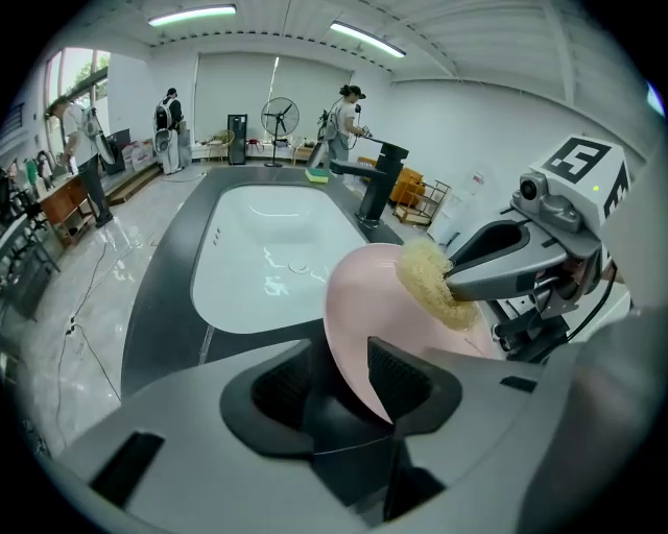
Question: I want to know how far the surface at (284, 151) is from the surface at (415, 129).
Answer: around 299.2 cm

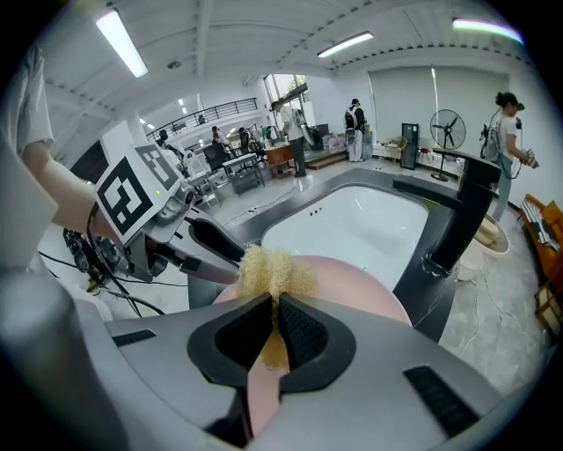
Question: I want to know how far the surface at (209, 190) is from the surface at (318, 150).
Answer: around 337.8 cm

